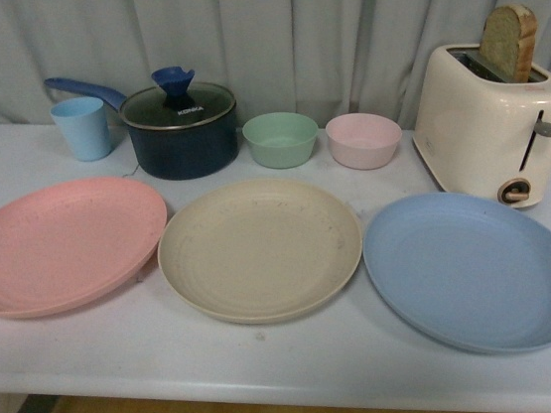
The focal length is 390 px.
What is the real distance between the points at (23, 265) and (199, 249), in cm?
19.4
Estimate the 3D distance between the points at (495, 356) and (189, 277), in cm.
30.7
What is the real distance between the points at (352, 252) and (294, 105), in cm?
33.6
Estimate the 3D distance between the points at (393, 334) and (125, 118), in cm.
45.6
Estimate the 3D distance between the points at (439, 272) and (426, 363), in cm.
10.2
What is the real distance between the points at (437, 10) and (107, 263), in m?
0.553
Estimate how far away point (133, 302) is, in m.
0.392
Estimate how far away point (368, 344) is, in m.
0.384
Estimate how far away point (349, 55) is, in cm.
60.4
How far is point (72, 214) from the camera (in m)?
0.516
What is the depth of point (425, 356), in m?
0.365
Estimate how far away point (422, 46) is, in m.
0.589
